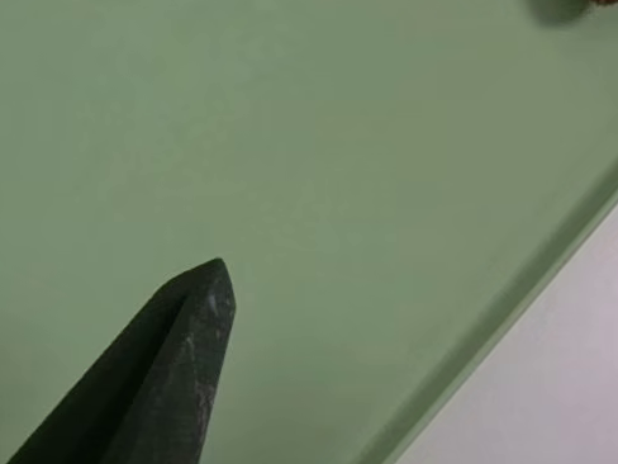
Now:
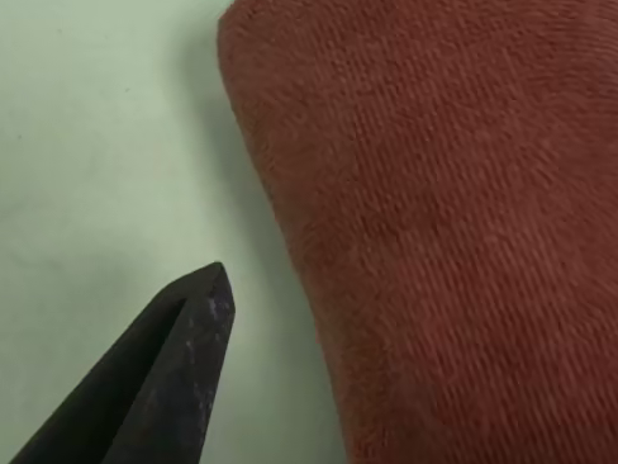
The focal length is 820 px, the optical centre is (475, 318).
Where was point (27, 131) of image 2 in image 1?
out of view
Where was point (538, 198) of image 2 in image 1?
out of view
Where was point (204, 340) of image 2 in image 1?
on the gripper
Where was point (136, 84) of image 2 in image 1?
out of view
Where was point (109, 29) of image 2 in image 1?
out of view
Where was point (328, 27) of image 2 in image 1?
out of view
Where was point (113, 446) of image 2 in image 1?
on the gripper
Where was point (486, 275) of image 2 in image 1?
out of view
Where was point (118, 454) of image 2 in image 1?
on the gripper
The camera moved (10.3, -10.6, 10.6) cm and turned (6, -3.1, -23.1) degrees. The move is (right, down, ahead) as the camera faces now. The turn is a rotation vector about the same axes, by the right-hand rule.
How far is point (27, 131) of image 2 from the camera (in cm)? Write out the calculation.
Match in image 1: out of view, so can't triangulate
Depth by eye ≈ 17.4 cm
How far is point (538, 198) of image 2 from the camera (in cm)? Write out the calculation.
Match in image 1: out of view, so can't triangulate
Depth by eye ≈ 12.5 cm
